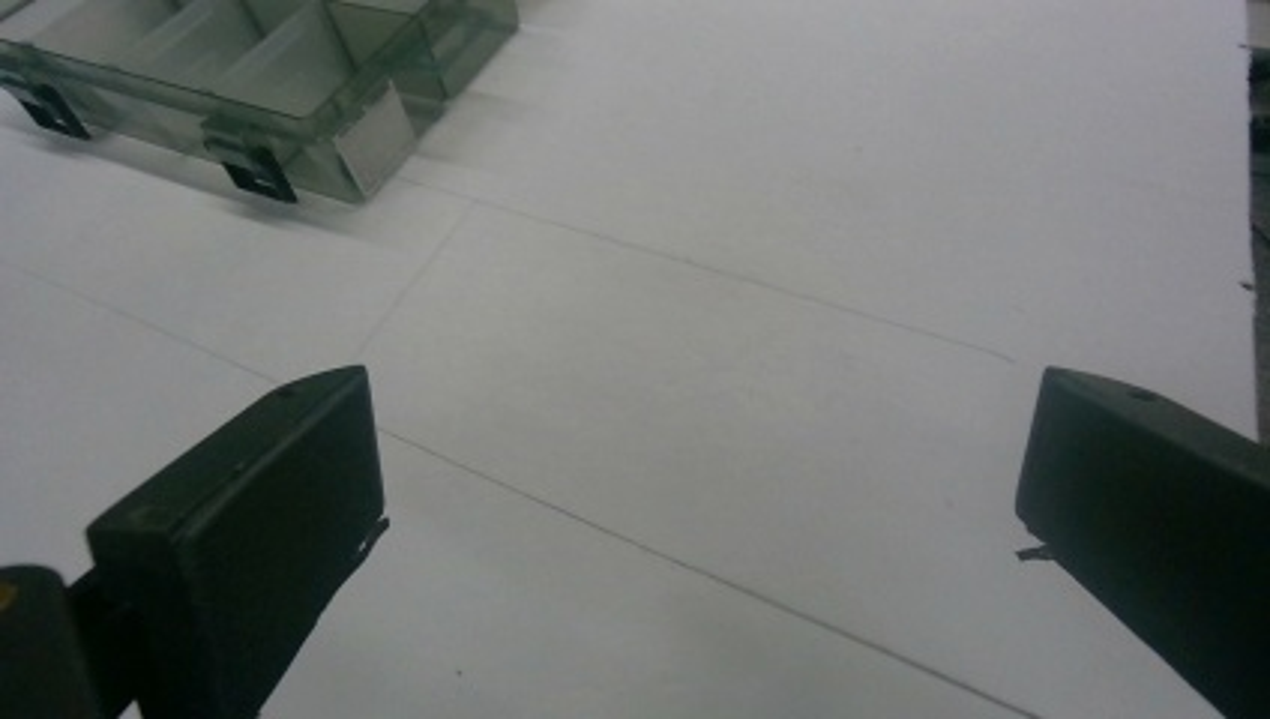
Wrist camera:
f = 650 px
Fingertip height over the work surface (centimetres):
7.4
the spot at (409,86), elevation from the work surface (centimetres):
2.3
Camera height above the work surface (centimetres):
17.3
